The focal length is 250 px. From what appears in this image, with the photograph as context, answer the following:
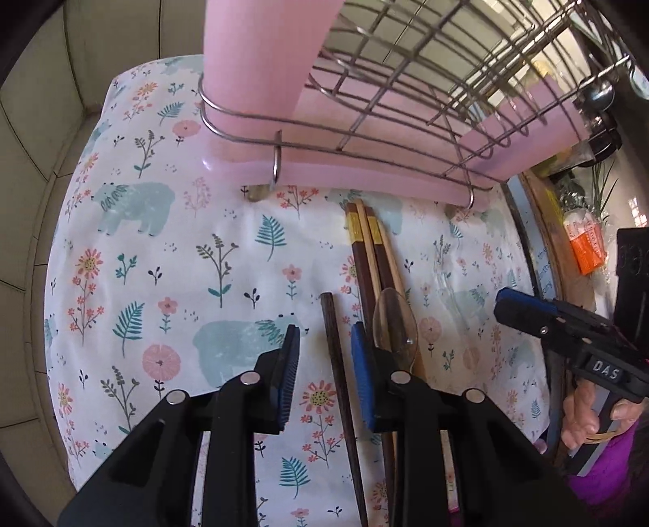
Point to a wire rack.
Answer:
(406, 101)

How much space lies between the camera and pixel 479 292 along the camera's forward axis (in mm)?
203

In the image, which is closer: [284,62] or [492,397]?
[284,62]

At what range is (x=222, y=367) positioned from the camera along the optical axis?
117 millimetres

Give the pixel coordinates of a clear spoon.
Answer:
[396,320]

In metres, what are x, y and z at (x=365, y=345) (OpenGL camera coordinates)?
(0.016, -0.032, -0.097)

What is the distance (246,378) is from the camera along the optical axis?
0.076 m

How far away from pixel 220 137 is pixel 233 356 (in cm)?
11.9

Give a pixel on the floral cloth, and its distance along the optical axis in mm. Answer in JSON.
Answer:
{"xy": [162, 243], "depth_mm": 123}

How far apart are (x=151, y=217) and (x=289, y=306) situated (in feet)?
0.333

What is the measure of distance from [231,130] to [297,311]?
0.109 metres

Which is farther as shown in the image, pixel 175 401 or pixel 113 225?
pixel 113 225

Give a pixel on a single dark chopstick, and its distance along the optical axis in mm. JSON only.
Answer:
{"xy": [335, 365], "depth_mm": 137}

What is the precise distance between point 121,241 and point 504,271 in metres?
0.346

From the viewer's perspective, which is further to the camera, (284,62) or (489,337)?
(489,337)

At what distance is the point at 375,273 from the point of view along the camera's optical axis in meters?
0.157

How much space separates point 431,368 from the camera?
16.1 centimetres

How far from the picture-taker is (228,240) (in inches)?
5.47

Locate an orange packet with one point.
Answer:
(586, 243)

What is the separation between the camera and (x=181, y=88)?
14.9 centimetres

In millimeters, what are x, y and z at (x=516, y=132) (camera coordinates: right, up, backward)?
(145, 101, -126)

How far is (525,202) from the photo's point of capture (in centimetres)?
32.0
